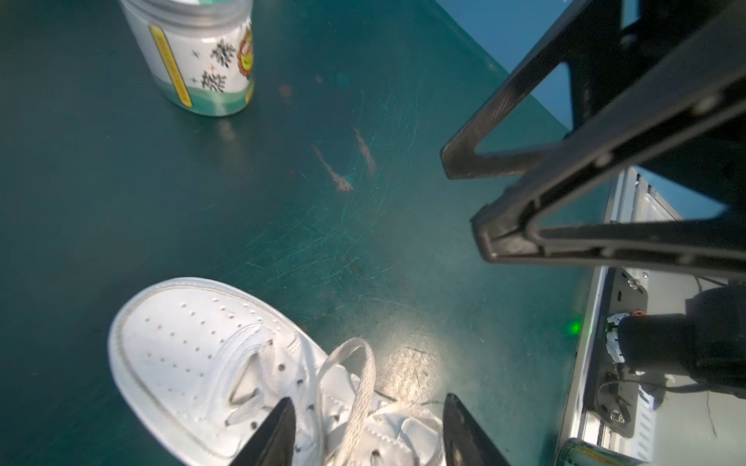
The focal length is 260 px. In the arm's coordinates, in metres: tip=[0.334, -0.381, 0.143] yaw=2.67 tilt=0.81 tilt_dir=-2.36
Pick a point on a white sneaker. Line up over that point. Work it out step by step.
White sneaker: pixel (208, 356)
Spot straight below the gripper: (314, 373)
Error right in the picture ≈ -0.065 m
Error up in the picture ≈ 0.015 m
Picture right, in the arm's axes = (cos(yaw), sin(yaw)) = (cos(2.67), sin(2.67)) = (-0.891, 0.454)
Picture up, in the arm's axes = (-sin(yaw), cos(yaw)) = (-0.454, -0.891)
Move = error right * picture right + error up * picture up = -0.065 * (-0.891, 0.454) + 0.015 * (-0.454, -0.891) = (0.051, -0.043) m
New position = tip + move = (0.334, -0.381) + (0.051, -0.043) = (0.385, -0.424) m
Length of the move = sqrt(0.051^2 + (-0.043)^2) = 0.067 m
Lined up before moving (within 0.02 m)? 0.067 >= 0.02, so no
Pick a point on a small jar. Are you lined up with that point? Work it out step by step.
Small jar: pixel (195, 39)
Spot straight below the gripper: (314, 373)
Error right in the picture ≈ -0.096 m
Error up in the picture ≈ 0.196 m
Picture right, in the arm's axes = (cos(yaw), sin(yaw)) = (cos(2.67), sin(2.67)) = (-0.891, 0.454)
Picture up, in the arm's axes = (-sin(yaw), cos(yaw)) = (-0.454, -0.891)
Move = error right * picture right + error up * picture up = -0.096 * (-0.891, 0.454) + 0.196 * (-0.454, -0.891) = (-0.003, -0.218) m
New position = tip + move = (0.334, -0.381) + (-0.003, -0.218) = (0.331, -0.599) m
Length of the move = sqrt((-0.003)^2 + (-0.218)^2) = 0.218 m
Lined up (within 0.02 m)? 0.218 >= 0.02, so no
